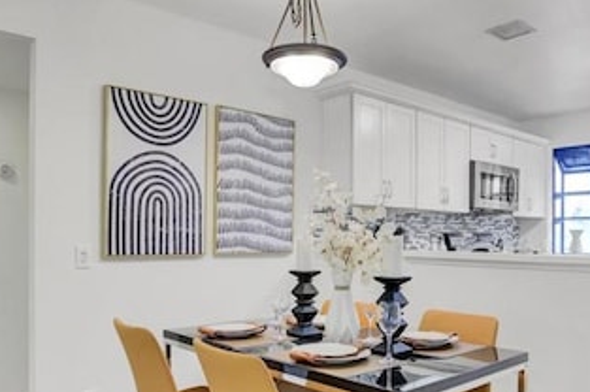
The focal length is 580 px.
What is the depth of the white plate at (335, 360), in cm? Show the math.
Endpoints: (289, 355), (370, 354)
Actual size ~ 26.3 cm
Size in pixels = sqrt((370 - 289)**2 + (355 - 354)**2) = 81 px
Distance = focal length * actual size / size in pixels = 580 * 26.3 / 81 = 188.3 cm
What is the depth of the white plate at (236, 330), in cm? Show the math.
Endpoints: (199, 332), (266, 329)
Actual size ~ 27.6 cm
Size in pixels = sqrt((266 - 199)**2 + (332 - 329)**2) = 67 px
Distance = focal length * actual size / size in pixels = 580 * 27.6 / 67 = 238.9 cm
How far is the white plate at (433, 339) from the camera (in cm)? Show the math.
Endpoints: (402, 338), (457, 340)
Actual size ~ 21.1 cm
Size in pixels = sqrt((457 - 402)**2 + (340 - 338)**2) = 55 px
Distance = focal length * actual size / size in pixels = 580 * 21.1 / 55 = 222.5 cm
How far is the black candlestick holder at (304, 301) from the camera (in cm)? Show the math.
Endpoints: (304, 269), (304, 342)
Actual size ~ 31.4 cm
Size in pixels = 342 - 269 = 73 px
Distance = focal length * actual size / size in pixels = 580 * 31.4 / 73 = 249.5 cm
